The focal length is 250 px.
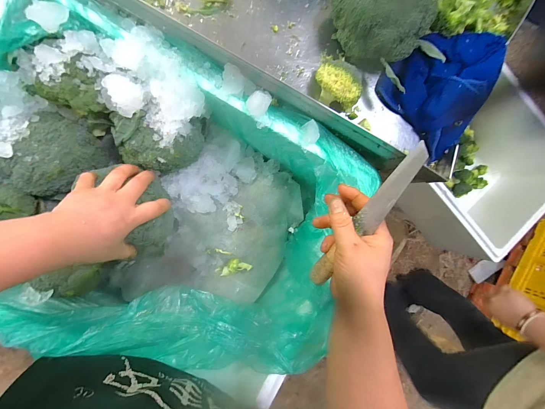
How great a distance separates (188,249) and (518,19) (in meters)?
0.653

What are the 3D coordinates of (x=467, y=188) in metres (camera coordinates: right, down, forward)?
(0.792, -0.064, 1.026)

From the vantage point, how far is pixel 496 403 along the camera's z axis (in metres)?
0.636

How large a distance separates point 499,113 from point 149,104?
1.567m

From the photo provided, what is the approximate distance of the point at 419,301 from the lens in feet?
4.070

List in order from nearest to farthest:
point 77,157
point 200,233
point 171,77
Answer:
point 171,77 → point 77,157 → point 200,233

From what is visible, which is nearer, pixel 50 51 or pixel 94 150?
pixel 50 51

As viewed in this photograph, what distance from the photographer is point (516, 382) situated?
0.608 m

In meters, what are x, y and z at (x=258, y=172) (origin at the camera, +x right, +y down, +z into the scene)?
(-0.026, -0.061, 0.489)

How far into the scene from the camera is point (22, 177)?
34.2 centimetres

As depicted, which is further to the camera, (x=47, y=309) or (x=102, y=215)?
(x=47, y=309)

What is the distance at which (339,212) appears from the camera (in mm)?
281

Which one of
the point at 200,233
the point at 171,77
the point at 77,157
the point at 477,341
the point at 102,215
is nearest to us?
the point at 102,215

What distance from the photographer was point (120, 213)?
315mm

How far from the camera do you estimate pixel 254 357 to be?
1.045 ft

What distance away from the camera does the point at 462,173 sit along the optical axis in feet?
3.358

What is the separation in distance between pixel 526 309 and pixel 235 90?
72.4cm

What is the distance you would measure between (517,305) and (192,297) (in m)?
0.673

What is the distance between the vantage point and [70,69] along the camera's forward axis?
0.321 metres

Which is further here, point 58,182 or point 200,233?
point 200,233

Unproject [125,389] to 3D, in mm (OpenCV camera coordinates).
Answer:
(-129, 163, 223)

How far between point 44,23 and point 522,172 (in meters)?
1.453

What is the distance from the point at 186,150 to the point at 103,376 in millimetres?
295
